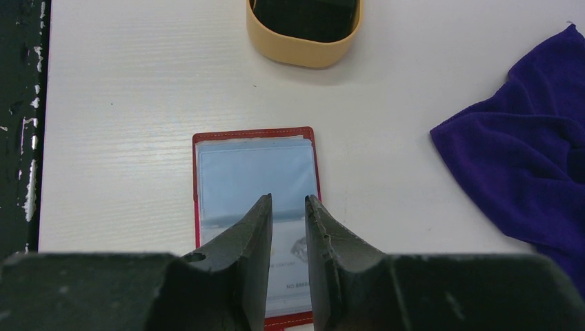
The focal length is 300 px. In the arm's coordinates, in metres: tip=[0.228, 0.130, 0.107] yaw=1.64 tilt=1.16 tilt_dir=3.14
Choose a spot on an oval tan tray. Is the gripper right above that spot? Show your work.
Oval tan tray: pixel (287, 49)
Where the gripper would land: (268, 218)
Offset right in the picture ≈ 0.011 m
Offset up in the picture ≈ 0.142 m
Picture right, in the arm's axes = (cos(yaw), sin(yaw)) = (cos(1.64), sin(1.64)) = (-0.069, 0.998)
Picture up, in the arm's axes = (-sin(yaw), cos(yaw)) = (-0.998, -0.069)
Move = offset right × picture right + offset up × picture up = 0.011 × (-0.069, 0.998) + 0.142 × (-0.998, -0.069) = (-0.142, 0.001) m
Target = tip + move = (0.228, 0.130) + (-0.142, 0.001) = (0.086, 0.131) m
Length of the move = √((-0.142)² + 0.001²) = 0.142 m
Lined up (within 0.02 m)? 0.142 ≥ 0.02, so no
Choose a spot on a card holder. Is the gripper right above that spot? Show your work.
Card holder: pixel (252, 163)
Where the gripper would land: (268, 218)
Offset right in the picture ≈ -0.014 m
Offset up in the picture ≈ 0.043 m
Picture right, in the arm's axes = (cos(yaw), sin(yaw)) = (cos(1.64), sin(1.64)) = (-0.069, 0.998)
Picture up, in the arm's axes = (-sin(yaw), cos(yaw)) = (-0.998, -0.069)
Move = offset right × picture right + offset up × picture up = -0.014 × (-0.069, 0.998) + 0.043 × (-0.998, -0.069) = (-0.042, -0.017) m
Target = tip + move = (0.228, 0.130) + (-0.042, -0.017) = (0.186, 0.113) m
Length of the move = √((-0.042)² + (-0.017)²) = 0.045 m
Lined up (within 0.02 m)? 0.045 ≥ 0.02, so no
